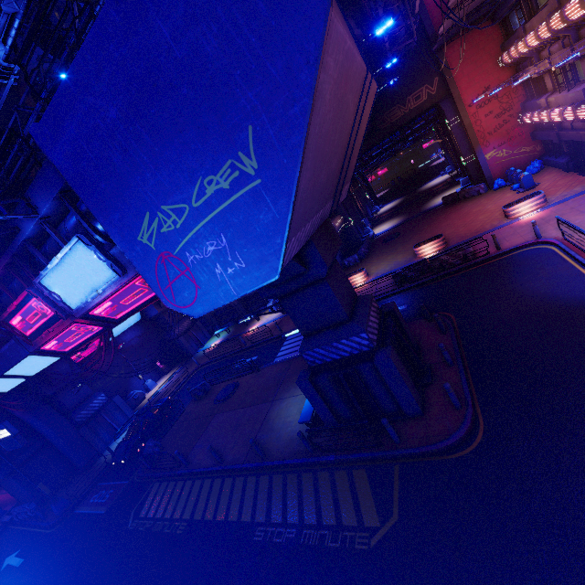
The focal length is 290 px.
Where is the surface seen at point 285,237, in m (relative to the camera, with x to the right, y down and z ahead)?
(-0.15, -1.21, 6.43)

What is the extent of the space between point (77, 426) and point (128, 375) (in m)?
7.76

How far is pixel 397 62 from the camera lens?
83.7 ft

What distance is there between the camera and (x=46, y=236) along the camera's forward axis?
35.0 feet

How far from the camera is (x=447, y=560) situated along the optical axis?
6.93 metres

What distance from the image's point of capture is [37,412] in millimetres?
22578

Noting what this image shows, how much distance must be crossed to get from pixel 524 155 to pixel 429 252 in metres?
13.4

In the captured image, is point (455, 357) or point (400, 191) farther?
point (400, 191)

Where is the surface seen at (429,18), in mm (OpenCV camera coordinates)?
(10833, -21702, 23188)

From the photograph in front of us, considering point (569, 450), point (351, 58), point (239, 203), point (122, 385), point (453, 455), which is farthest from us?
point (122, 385)

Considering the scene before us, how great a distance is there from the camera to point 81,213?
28.0ft

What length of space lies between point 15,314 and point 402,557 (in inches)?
603

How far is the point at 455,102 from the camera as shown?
25.0 meters

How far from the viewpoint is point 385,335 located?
11.3 metres

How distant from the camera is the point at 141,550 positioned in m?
12.7

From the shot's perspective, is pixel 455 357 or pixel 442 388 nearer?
pixel 442 388

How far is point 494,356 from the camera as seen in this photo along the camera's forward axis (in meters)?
11.1

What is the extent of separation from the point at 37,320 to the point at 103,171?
7773 millimetres

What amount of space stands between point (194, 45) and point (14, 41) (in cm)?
1606

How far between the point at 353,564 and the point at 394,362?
567 cm

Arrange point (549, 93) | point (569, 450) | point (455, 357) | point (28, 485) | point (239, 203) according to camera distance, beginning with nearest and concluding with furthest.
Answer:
point (239, 203) → point (569, 450) → point (455, 357) → point (549, 93) → point (28, 485)

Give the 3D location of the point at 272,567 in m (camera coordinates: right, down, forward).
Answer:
(-0.61, 8.48, 9.03)

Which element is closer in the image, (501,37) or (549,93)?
(549,93)
